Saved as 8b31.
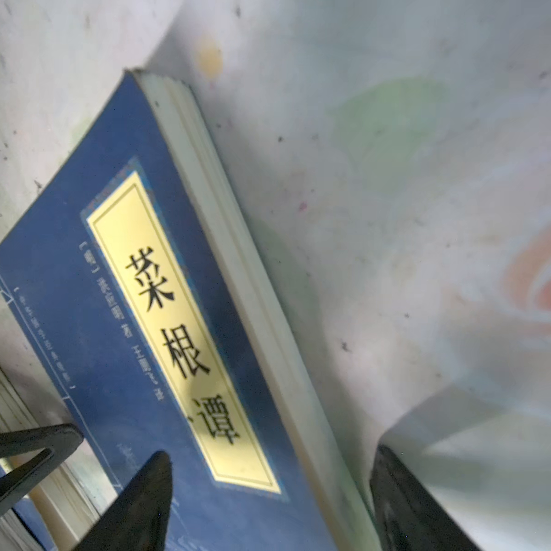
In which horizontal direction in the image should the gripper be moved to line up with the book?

Left.

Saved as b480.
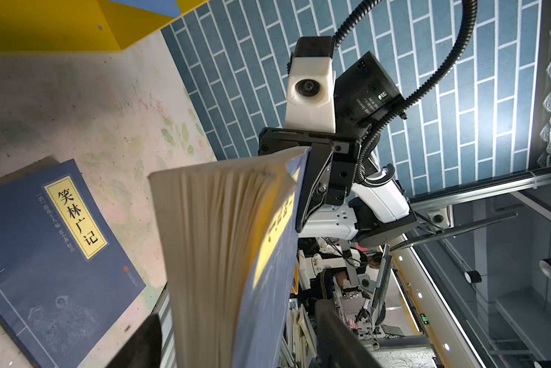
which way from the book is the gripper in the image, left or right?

Right.

